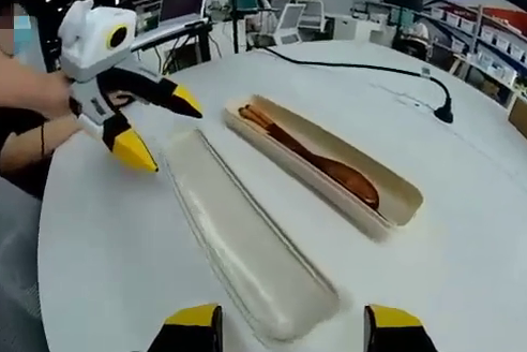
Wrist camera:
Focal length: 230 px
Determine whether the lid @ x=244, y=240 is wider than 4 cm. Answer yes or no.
Yes.

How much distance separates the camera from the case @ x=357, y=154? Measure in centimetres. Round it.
19 cm.

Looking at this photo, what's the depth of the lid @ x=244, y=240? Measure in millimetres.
160 mm.

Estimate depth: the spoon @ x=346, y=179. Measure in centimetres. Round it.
18 cm.

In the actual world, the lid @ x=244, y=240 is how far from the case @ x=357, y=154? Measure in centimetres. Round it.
12 cm.

